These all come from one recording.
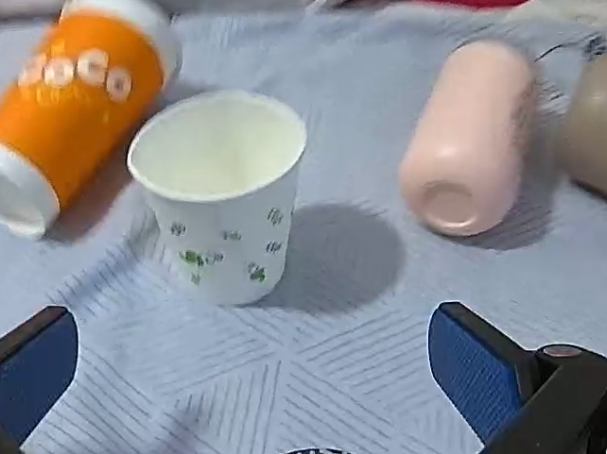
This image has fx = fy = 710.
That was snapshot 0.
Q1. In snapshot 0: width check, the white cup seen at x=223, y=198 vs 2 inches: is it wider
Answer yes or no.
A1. Yes.

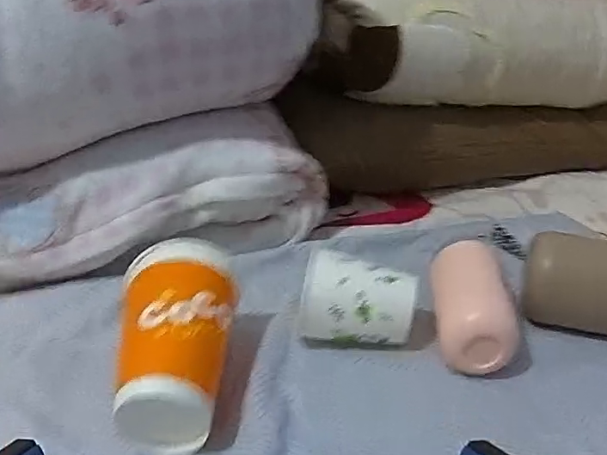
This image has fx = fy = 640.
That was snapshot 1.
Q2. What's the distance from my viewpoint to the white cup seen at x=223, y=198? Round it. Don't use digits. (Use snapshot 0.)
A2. Eleven inches.

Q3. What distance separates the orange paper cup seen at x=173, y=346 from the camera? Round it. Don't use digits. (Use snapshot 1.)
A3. Fifteen inches.

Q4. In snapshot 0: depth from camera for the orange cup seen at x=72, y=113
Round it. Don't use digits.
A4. Fourteen inches.

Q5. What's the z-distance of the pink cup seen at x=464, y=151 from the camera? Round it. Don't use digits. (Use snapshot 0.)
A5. Thirteen inches.

